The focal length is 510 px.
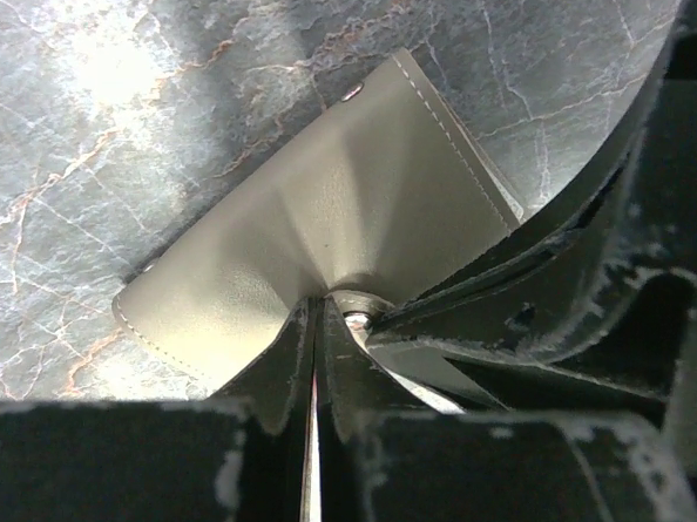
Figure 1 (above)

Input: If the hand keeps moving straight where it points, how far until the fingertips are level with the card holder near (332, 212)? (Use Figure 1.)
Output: 13 millimetres.
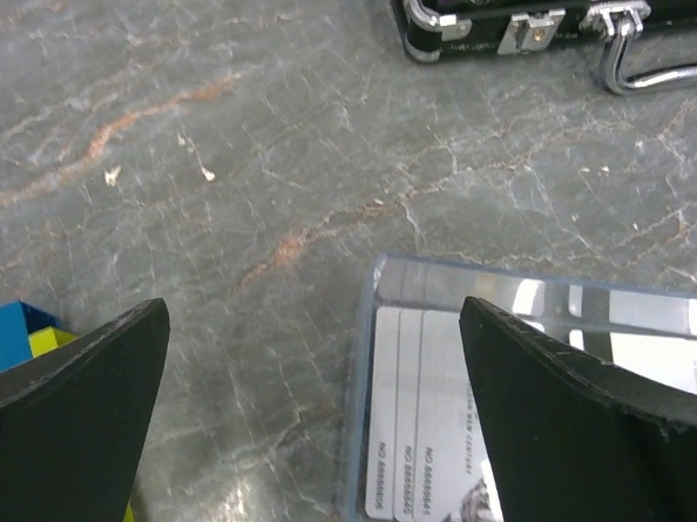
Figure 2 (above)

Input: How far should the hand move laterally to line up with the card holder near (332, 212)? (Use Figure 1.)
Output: 5 millimetres to the right.
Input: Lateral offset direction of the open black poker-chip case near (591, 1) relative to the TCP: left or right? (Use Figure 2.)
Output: Right.
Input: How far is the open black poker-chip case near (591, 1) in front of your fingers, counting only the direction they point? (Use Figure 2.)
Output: 171 millimetres.
